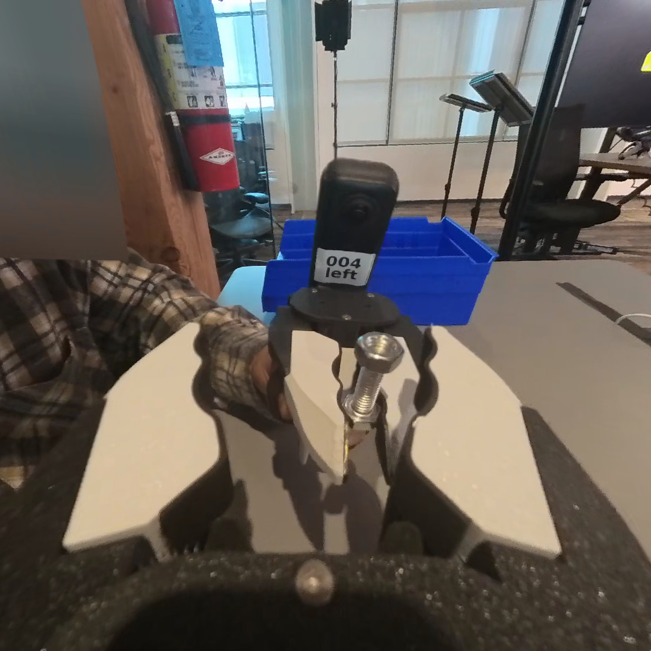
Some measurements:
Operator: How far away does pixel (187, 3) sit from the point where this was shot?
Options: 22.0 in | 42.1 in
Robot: 22.0 in
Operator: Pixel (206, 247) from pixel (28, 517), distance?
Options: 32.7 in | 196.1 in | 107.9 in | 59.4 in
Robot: 32.7 in
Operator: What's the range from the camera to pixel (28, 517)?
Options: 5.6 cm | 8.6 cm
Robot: 5.6 cm
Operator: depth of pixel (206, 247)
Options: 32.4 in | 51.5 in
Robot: 32.4 in
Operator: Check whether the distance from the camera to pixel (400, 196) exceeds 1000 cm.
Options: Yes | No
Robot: No
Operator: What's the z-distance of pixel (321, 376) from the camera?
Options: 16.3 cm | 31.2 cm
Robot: 16.3 cm
